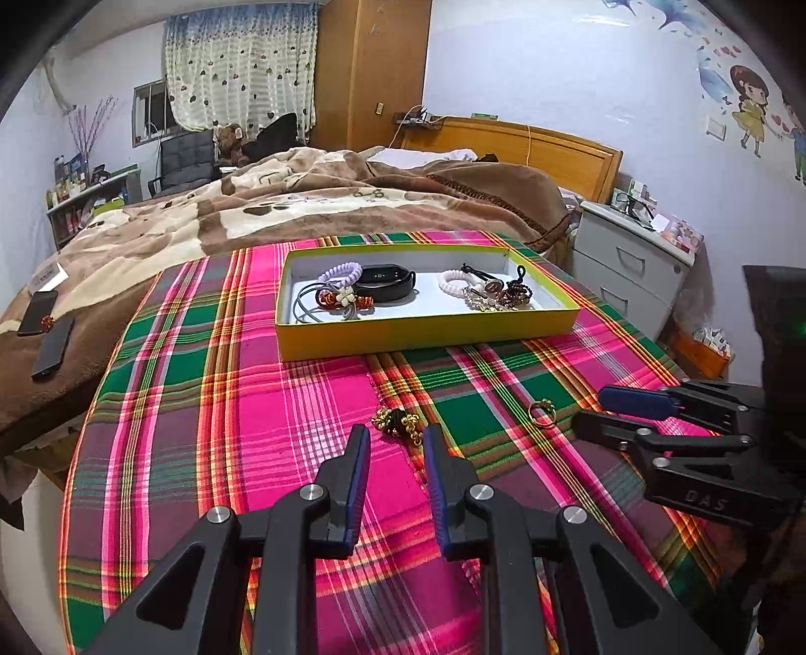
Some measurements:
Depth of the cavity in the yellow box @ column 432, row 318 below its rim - 1.2 inches
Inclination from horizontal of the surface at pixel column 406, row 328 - 89 deg
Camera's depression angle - 35 deg
